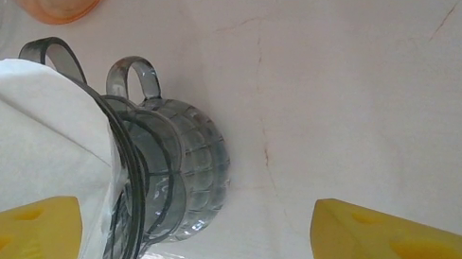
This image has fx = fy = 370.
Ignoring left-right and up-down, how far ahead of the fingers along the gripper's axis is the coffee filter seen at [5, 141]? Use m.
about 0.048 metres

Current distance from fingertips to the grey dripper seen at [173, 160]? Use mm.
about 118 millimetres

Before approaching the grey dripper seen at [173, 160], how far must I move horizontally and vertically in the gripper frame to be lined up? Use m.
0.012 metres left, 0.061 metres down

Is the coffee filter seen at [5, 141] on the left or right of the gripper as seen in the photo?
left

